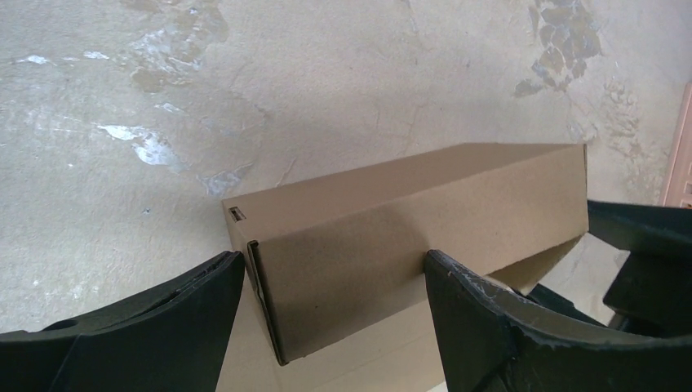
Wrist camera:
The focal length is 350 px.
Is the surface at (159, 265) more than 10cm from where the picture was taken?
Yes
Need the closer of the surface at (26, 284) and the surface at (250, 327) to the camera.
The surface at (26, 284)
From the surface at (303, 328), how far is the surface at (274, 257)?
3.0cm
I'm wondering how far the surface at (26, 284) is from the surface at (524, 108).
34.2cm
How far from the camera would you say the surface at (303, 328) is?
13.1cm
